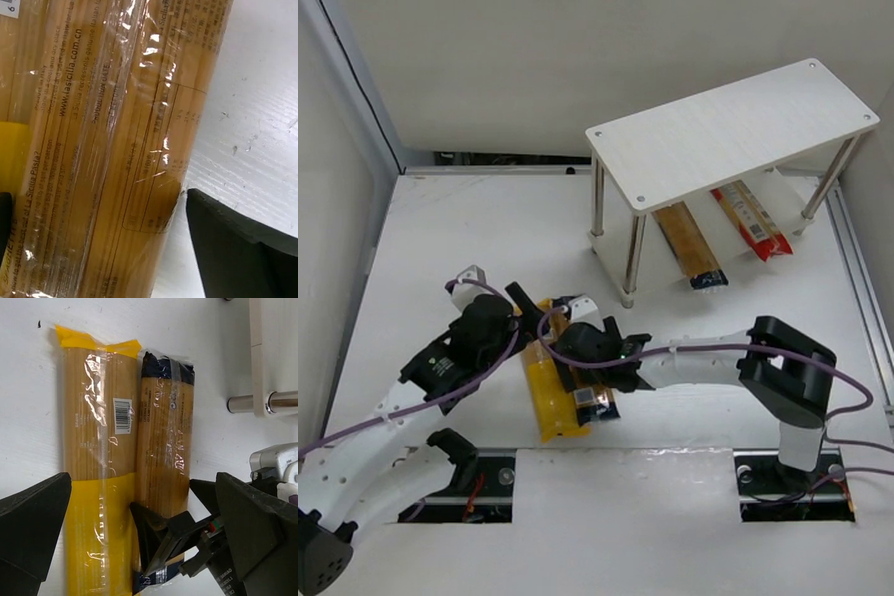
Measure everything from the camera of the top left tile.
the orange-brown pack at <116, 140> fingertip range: 1.4 inches
